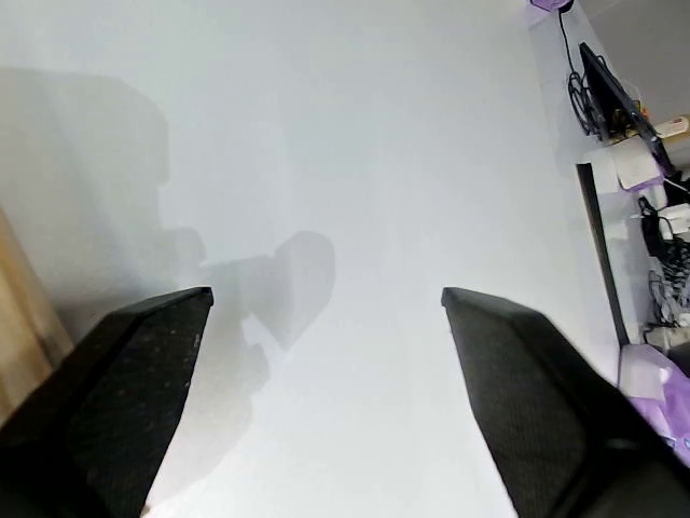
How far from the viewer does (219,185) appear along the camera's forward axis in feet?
0.41

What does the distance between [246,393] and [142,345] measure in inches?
2.48

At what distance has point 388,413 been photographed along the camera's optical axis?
168 millimetres

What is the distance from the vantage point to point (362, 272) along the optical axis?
0.17m

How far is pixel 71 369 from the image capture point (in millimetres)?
58

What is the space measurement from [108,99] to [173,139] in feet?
0.07

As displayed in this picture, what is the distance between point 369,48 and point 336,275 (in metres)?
0.14

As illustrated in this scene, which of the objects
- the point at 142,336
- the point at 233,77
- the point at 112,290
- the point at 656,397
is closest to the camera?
the point at 142,336

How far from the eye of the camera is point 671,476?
0.140 feet

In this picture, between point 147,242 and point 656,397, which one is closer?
point 147,242

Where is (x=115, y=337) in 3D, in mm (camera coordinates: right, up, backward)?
(-42, -11, -62)

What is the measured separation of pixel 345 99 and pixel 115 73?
0.351 ft

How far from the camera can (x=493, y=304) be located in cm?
7.7

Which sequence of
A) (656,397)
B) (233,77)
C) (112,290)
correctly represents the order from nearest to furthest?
1. (112,290)
2. (233,77)
3. (656,397)

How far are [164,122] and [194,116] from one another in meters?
0.01

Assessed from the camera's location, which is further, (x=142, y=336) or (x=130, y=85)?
(x=130, y=85)

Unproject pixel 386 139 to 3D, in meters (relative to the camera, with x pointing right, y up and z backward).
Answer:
(0.027, 0.081, -0.192)

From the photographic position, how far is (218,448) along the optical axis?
0.11 metres

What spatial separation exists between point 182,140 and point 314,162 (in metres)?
0.06

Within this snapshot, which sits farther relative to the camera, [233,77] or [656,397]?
[656,397]

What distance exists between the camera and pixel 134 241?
10.4 centimetres

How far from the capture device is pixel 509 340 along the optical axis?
0.07m

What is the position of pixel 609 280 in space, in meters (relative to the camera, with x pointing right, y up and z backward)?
(0.397, -0.004, -0.483)
